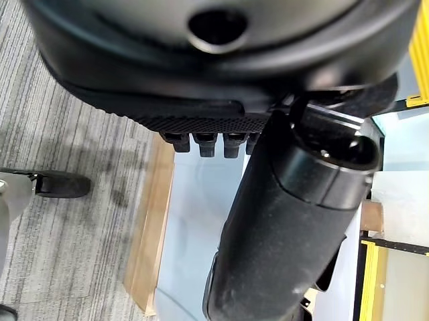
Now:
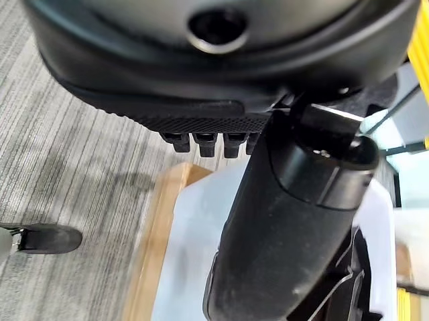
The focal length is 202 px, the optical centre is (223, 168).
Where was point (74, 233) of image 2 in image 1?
[82, 180]
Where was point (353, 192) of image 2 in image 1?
on the gripper
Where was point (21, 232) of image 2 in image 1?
[36, 177]
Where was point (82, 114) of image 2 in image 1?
hidden
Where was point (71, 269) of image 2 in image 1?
[83, 212]
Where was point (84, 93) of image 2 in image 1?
on the gripper
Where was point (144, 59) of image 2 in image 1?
on the gripper
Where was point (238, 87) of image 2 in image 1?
on the gripper
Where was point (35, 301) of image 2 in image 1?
[53, 238]
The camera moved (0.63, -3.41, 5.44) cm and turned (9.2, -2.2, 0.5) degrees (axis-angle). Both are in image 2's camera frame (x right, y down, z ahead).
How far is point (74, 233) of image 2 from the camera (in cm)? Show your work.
In image 1: (82, 180)
Lens distortion: small
Without the rotation = (82, 180) rotated by (-9.2, 2.2, -0.5) degrees = (90, 214)
Shift in y = 214 - 233 = -19 px
Pixels from centre = 214 - 168 = 46 px
Depth = (focal length × move down - pixels from centre × move ahead) / shift = (202 × (-3.41) - 46 × 5.44) / (-19) = (-688.82 - 250.24) / (-19) = -939.06 / (-19) = 49.4 cm
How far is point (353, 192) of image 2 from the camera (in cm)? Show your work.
In image 1: it moves with the camera, so can't triangulate
Estimated depth ≈ 7.4 cm
